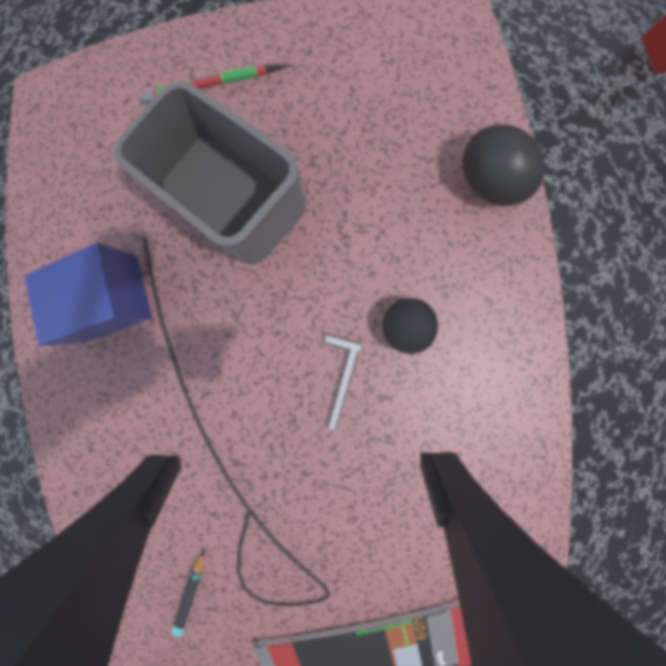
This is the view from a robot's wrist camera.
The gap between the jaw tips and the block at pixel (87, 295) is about 24.1 cm.
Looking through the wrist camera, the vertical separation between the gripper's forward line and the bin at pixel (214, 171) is 8.6 cm up.
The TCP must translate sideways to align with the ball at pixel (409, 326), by 6.4 cm right.
